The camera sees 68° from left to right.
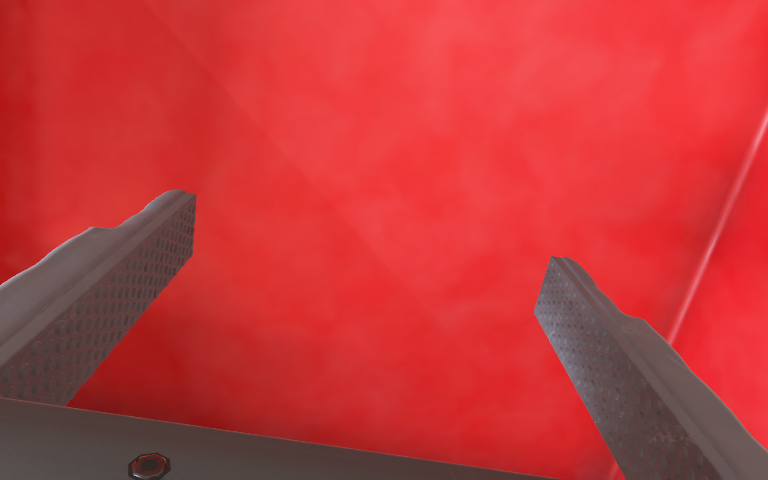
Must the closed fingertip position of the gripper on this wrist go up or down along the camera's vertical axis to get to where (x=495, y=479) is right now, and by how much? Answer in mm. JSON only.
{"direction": "down", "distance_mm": 27}

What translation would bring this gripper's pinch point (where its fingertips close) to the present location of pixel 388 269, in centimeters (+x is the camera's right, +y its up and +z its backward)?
(0.8, -1.6, -19.8)

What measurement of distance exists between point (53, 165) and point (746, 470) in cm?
40.8

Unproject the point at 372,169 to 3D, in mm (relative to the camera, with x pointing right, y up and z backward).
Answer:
(-8, 47, -381)

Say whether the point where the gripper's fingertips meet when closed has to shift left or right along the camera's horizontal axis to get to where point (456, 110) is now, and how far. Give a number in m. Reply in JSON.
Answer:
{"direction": "right", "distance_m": 0.051}

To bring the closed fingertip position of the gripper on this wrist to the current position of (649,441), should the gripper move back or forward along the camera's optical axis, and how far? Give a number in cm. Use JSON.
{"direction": "back", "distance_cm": 8.0}

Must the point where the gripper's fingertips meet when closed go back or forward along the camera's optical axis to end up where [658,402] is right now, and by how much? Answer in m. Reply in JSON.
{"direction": "back", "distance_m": 0.081}

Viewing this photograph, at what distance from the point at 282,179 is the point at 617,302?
0.843 ft

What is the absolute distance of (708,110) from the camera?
369mm

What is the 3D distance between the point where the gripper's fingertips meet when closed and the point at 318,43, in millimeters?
197

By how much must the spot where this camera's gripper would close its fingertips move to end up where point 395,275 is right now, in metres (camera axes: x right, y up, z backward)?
(0.013, -0.020, -0.200)

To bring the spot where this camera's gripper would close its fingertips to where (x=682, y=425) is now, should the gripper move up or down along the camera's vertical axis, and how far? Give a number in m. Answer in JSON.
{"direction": "down", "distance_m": 0.033}

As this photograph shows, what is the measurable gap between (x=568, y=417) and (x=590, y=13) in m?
0.299

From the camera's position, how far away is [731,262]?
37.9 cm

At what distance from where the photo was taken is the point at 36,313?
0.366 feet

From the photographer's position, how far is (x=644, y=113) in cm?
36.9

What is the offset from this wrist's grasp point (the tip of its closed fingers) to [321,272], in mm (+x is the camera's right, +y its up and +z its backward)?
(-40, -18, -199)

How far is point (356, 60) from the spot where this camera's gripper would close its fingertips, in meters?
0.191

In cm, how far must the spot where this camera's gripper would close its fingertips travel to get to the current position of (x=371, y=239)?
19.0

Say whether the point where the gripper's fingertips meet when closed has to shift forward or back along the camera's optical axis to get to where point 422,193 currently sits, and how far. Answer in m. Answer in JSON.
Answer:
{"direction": "forward", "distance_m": 0.179}
